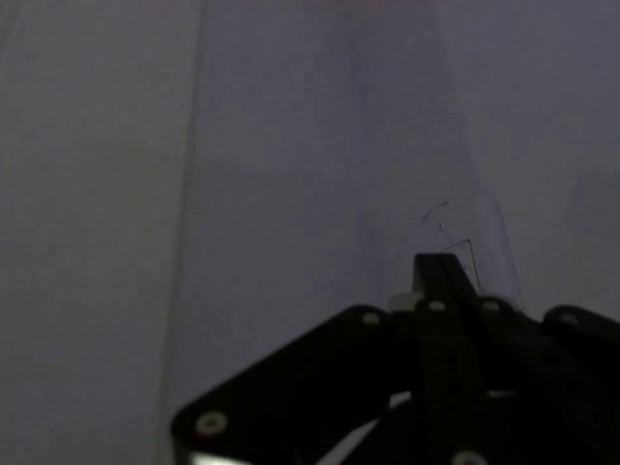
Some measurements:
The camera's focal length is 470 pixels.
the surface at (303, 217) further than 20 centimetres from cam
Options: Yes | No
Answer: Yes
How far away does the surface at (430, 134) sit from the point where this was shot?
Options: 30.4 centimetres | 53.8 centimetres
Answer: 30.4 centimetres
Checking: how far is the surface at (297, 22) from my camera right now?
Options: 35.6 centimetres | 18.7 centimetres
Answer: 35.6 centimetres
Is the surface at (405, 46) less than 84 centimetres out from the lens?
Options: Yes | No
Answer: Yes
